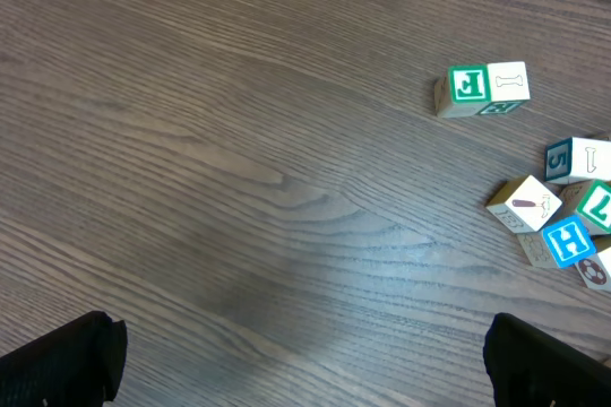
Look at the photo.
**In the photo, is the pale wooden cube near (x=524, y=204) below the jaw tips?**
No.

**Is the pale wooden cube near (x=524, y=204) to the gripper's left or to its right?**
Right!

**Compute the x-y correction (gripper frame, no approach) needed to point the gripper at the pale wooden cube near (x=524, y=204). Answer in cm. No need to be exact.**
The gripper should go 17 cm to the right and 4 cm down.

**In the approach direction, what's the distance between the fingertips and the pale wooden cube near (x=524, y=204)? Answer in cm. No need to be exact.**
Something like 17 cm.

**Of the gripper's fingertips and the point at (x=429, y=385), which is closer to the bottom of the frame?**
The point at (x=429, y=385) is closer to the bottom edge than the gripper's fingertips.

